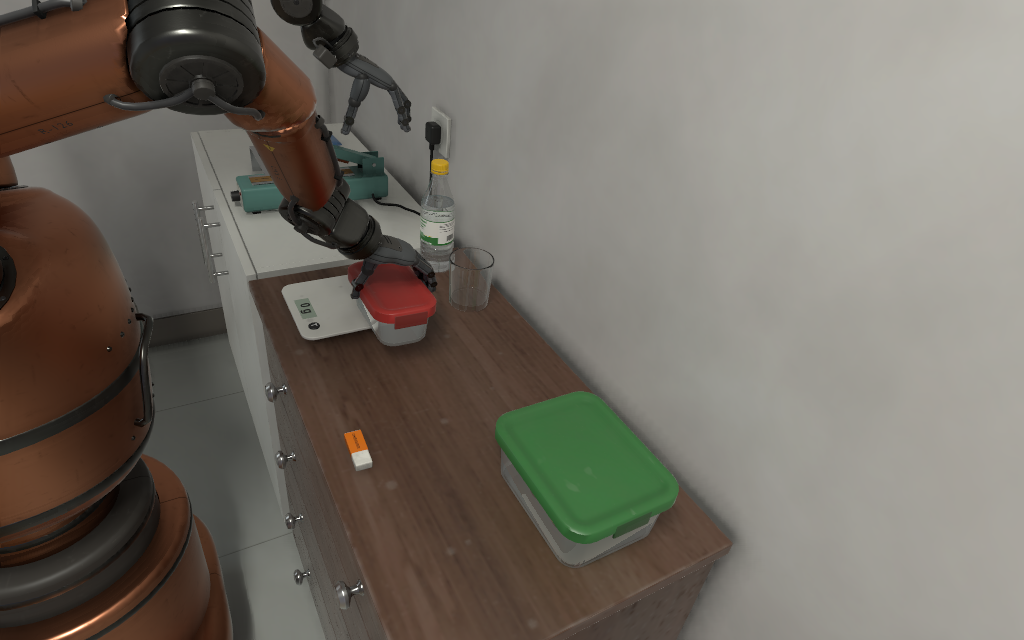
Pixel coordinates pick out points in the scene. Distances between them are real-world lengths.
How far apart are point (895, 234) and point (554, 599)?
0.49 metres

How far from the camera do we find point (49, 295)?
2.253ft

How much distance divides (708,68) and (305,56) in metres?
1.58

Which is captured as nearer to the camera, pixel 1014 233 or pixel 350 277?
pixel 1014 233

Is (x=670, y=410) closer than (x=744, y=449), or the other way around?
(x=744, y=449)

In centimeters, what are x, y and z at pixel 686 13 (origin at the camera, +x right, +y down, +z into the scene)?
(19.2, -33.7, 68.1)

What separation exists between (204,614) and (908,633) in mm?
1135

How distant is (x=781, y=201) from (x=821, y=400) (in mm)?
206

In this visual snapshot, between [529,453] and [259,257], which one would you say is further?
[259,257]

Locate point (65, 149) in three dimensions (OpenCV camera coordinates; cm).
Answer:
(-124.1, -47.4, 172.4)

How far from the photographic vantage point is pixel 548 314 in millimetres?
1069

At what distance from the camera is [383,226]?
53.31 inches

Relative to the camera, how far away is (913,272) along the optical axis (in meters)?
0.53

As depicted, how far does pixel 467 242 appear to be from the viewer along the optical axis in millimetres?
1299

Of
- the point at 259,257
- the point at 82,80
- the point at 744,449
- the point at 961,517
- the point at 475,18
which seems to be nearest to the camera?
the point at 82,80

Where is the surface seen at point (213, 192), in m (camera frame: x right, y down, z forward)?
(-0.677, -0.289, 1.407)

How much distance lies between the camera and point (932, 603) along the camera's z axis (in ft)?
1.87

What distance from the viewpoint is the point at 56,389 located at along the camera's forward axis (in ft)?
2.35

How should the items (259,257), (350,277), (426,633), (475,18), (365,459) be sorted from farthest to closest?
1. (259,257)
2. (475,18)
3. (350,277)
4. (365,459)
5. (426,633)

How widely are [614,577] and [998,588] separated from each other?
35.3 cm

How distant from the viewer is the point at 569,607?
2.203ft

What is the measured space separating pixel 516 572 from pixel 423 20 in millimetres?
1080

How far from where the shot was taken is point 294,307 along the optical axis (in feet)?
3.41
